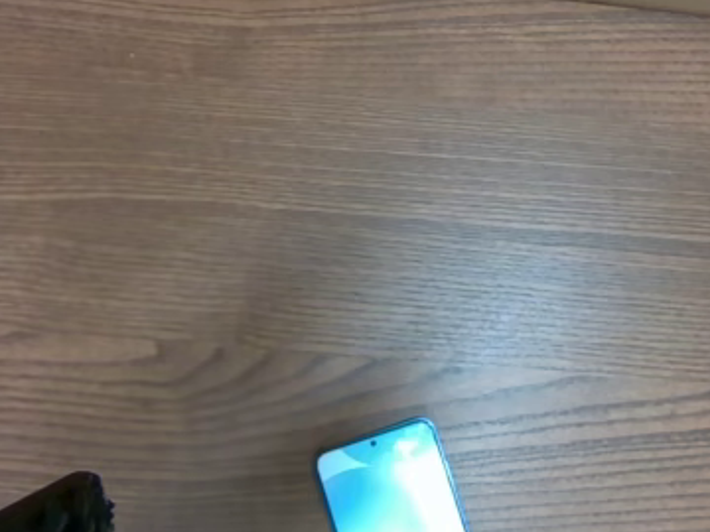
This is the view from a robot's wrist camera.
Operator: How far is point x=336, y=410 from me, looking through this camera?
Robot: Looks like 39.5 cm.
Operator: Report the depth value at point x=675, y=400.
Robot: Close to 39.2 cm.
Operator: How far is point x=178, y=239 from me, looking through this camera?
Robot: Close to 41.4 cm.
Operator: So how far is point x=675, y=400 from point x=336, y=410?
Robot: About 21.7 cm apart.
